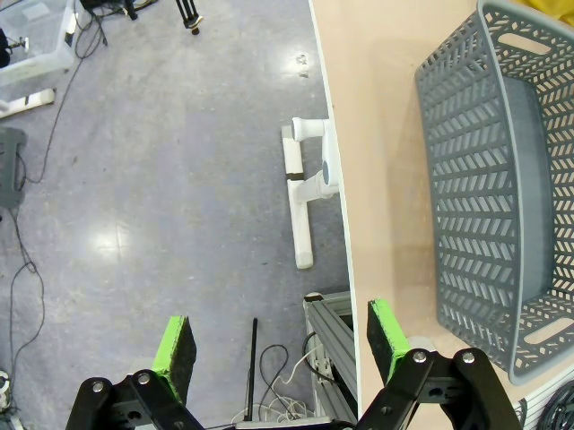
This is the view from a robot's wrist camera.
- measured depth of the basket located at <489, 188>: 20.4cm
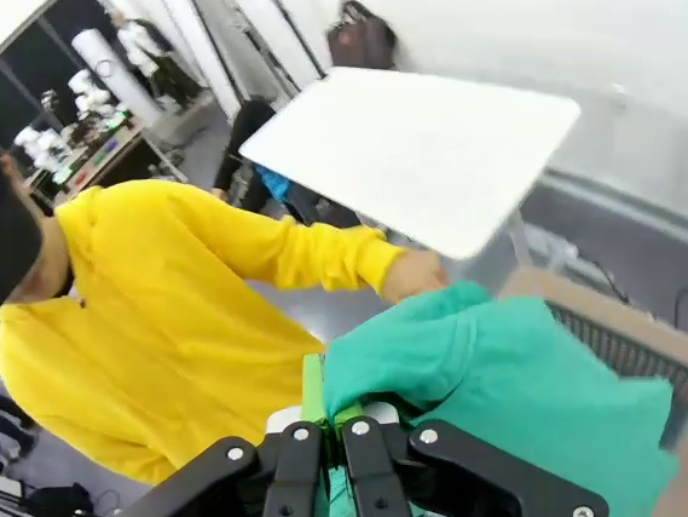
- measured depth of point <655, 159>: 140.6cm
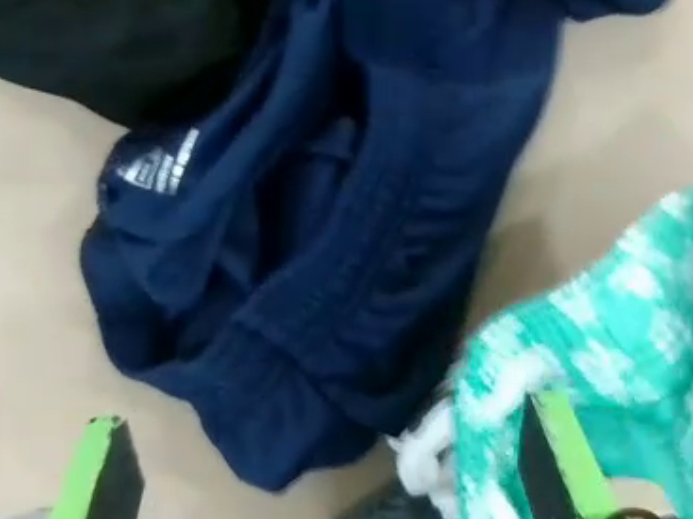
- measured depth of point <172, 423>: 32.2cm
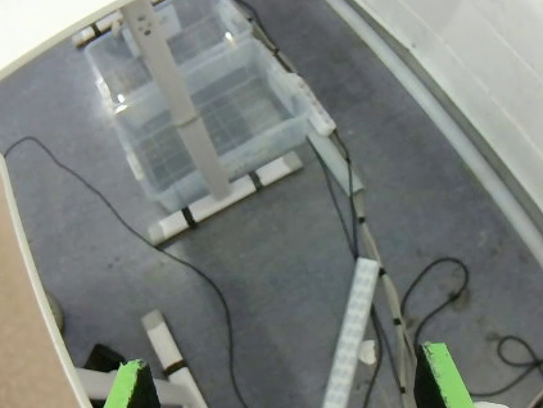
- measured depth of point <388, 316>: 119.1cm
